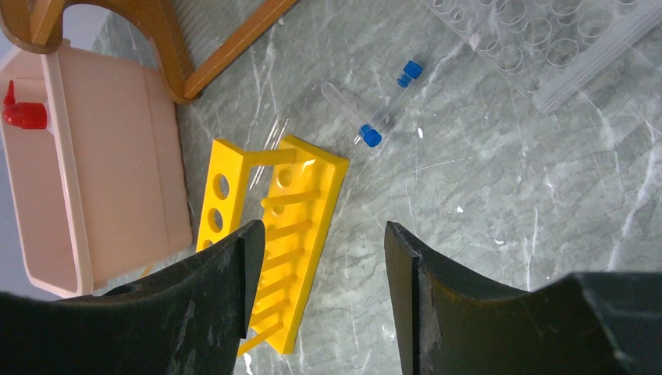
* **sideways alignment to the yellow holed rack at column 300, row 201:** left: 2.7 centimeters
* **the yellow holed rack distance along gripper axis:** 10.2 centimeters
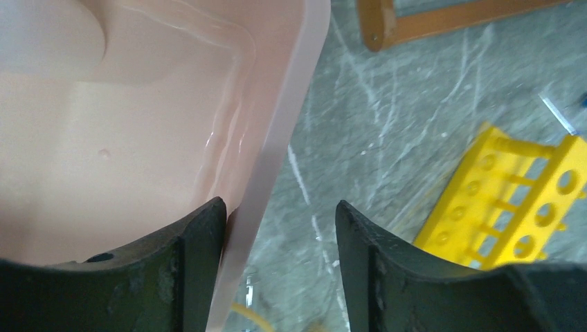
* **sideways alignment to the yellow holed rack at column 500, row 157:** right: 22.8 centimeters
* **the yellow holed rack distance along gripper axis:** 13.2 centimeters
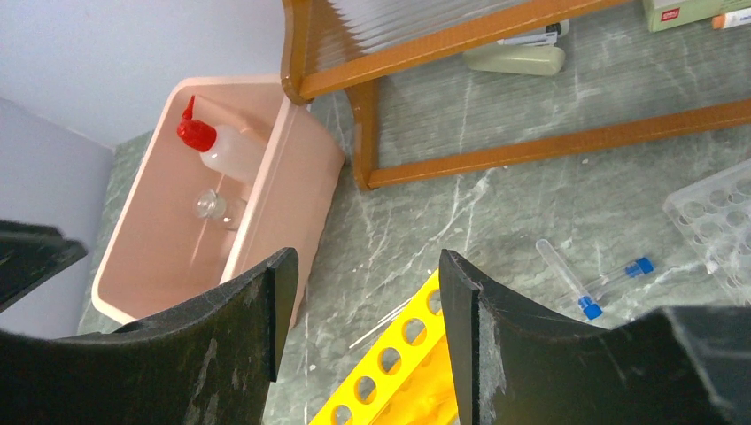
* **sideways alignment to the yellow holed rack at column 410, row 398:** right: 3.3 centimeters
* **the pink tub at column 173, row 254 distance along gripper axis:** 19.7 centimeters
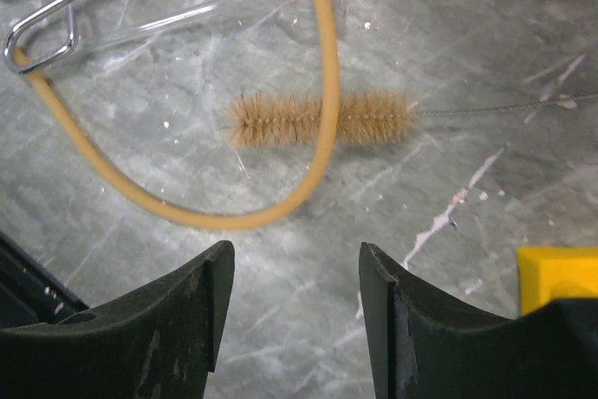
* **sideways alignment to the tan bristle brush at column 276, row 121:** left: 1.2 centimeters
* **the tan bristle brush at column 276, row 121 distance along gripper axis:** 8.1 centimeters
